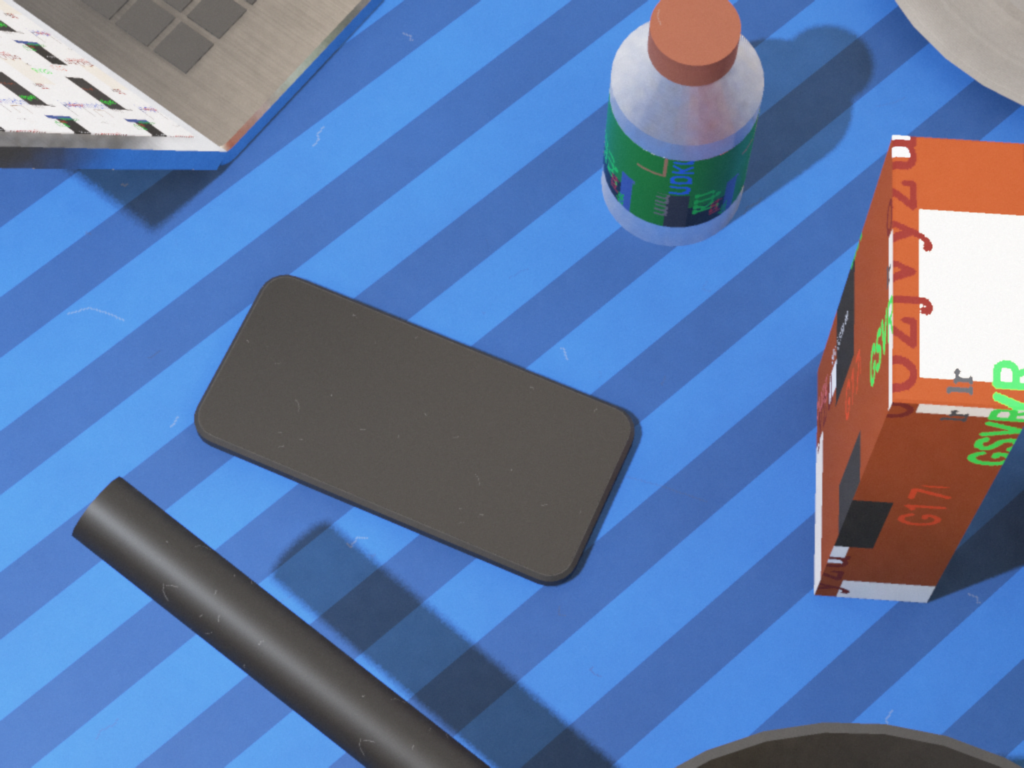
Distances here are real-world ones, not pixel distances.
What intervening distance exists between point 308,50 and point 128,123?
8.8cm

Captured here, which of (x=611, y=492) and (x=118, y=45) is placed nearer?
(x=611, y=492)

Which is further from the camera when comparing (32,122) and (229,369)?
(229,369)

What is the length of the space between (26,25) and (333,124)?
0.386 ft

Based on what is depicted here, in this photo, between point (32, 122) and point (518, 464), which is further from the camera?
point (518, 464)

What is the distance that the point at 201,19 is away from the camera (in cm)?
86.7

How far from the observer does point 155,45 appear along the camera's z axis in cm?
86.3

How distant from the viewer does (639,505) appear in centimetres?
80.4

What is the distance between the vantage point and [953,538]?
2.399ft

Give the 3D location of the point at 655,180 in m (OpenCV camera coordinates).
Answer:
(0.050, -0.071, 0.803)

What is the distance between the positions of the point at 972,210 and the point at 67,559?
33.3cm

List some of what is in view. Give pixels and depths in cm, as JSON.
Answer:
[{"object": "bottle", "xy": [681, 122], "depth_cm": 77.2}]

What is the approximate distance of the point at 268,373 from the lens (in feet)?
2.67

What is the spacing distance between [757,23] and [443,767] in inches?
14.25

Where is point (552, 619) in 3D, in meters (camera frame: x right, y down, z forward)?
(0.014, 0.080, 0.787)

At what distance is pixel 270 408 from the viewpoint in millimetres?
809

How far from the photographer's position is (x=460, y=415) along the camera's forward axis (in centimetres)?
80.8

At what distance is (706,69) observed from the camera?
0.75 m
